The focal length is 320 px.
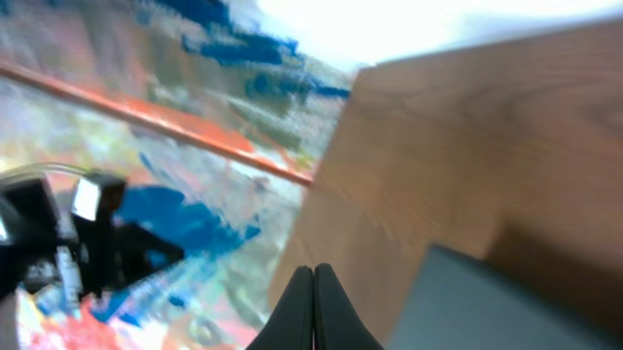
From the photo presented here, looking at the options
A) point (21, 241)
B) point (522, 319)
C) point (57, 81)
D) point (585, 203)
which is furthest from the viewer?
point (57, 81)

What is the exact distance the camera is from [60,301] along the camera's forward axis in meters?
0.985

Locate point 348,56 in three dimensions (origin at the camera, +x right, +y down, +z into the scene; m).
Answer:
(0.126, -0.365, 0.984)

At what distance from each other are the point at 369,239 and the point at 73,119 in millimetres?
870

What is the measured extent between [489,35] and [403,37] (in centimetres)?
21.7

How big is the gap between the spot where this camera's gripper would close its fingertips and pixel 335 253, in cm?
65.7

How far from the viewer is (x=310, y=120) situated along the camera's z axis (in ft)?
3.359

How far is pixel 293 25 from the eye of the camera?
0.939 metres

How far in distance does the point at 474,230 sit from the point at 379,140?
0.348 meters

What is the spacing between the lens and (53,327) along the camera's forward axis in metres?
0.997

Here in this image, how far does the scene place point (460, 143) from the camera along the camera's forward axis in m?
0.474

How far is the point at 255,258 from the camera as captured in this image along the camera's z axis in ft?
3.613

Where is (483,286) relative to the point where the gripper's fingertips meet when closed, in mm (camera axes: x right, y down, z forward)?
(156, 66, 184)

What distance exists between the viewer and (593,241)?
0.928 feet

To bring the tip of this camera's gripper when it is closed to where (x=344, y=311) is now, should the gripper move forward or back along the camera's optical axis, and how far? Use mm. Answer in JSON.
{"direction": "back", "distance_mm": 27}

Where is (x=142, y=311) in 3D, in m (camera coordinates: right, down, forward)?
(-0.557, 0.464, 1.052)

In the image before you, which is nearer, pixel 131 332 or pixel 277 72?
pixel 277 72

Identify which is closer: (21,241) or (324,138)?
(21,241)

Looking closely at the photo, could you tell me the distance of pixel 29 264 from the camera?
34.4cm

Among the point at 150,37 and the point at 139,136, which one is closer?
the point at 150,37

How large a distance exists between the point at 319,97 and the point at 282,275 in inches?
22.85

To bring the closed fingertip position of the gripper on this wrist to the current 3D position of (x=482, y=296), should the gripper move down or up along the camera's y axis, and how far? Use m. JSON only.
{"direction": "down", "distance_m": 0.073}

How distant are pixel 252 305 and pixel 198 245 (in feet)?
1.005

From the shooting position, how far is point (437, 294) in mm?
321

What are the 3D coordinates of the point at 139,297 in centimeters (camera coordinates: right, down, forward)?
(-56.1, 41.0, 104.1)

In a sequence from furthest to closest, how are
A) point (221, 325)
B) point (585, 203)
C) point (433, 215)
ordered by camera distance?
point (221, 325)
point (433, 215)
point (585, 203)

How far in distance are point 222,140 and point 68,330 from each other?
2.601ft
